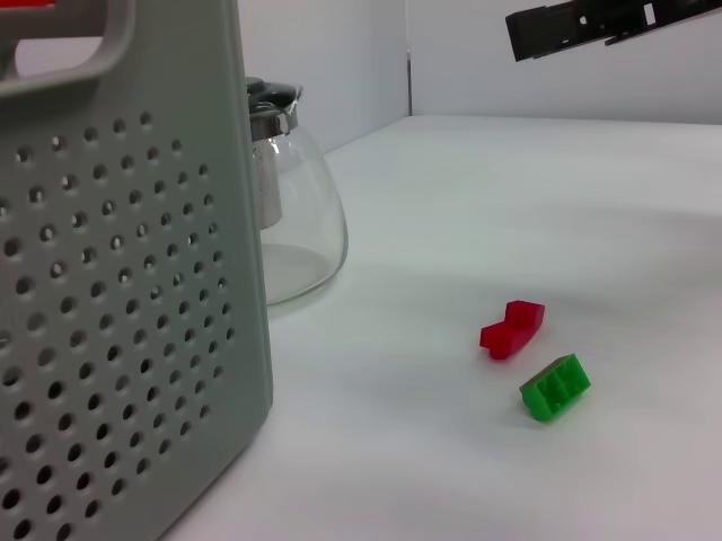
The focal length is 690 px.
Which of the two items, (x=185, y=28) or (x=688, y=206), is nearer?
(x=185, y=28)

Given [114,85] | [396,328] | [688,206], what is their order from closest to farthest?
[114,85] → [396,328] → [688,206]

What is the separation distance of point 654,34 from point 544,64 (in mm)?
118

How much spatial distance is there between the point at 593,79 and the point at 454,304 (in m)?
0.50

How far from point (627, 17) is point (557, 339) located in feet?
0.61

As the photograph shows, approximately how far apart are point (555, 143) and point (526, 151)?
41 mm

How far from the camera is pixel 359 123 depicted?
0.79 metres

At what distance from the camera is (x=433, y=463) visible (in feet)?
0.88

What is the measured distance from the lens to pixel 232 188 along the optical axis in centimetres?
24.1

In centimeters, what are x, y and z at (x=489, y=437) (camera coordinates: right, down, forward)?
(5.5, 6.7, 28.1)

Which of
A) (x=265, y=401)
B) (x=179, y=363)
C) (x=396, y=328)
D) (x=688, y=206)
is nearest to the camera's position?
(x=179, y=363)

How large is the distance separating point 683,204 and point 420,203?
19.5 centimetres

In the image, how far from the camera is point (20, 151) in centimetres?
16.8

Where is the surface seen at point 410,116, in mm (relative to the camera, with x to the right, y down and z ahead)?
(73, -206, 892)

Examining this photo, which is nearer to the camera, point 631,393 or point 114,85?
point 114,85

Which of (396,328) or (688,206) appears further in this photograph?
(688,206)

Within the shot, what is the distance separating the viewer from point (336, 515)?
0.25m

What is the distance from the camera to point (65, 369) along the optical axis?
187 mm

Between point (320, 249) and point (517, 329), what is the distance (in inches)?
5.72

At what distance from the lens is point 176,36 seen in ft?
0.67

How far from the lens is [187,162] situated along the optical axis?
0.715ft

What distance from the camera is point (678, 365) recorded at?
12.52 inches

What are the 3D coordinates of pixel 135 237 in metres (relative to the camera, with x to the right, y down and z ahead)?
(-0.064, -0.011, 0.203)
